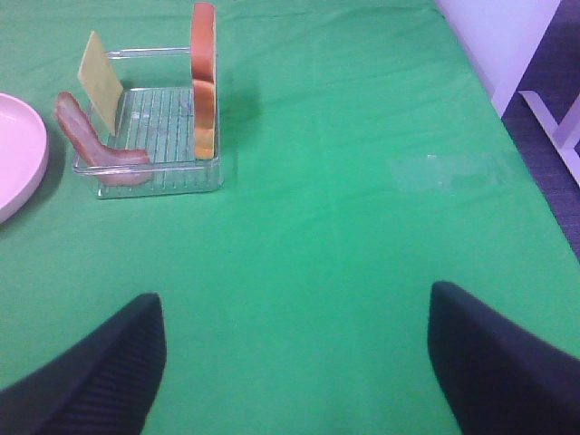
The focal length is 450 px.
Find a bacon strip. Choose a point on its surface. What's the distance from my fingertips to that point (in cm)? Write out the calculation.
Where the fingertips would meet: pixel (290, 319), depth ≈ 12.0 cm
Bacon strip: pixel (200, 142), depth ≈ 46.2 cm
Forward = object depth − fingertip depth = 46.2 − 12.0 = 34.2 cm
Right of the fingertips ≈ -9.1 cm
Down from the fingertips ≈ -9.1 cm
Total distance = √(forward² + right² + down²) = √(34.2² + (-9.1)² + (-9.1)²) = 36.5 cm
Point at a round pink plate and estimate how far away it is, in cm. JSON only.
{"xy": [23, 131], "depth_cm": 48.6}
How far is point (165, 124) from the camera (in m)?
0.517
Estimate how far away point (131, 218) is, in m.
0.431
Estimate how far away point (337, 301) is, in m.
0.382
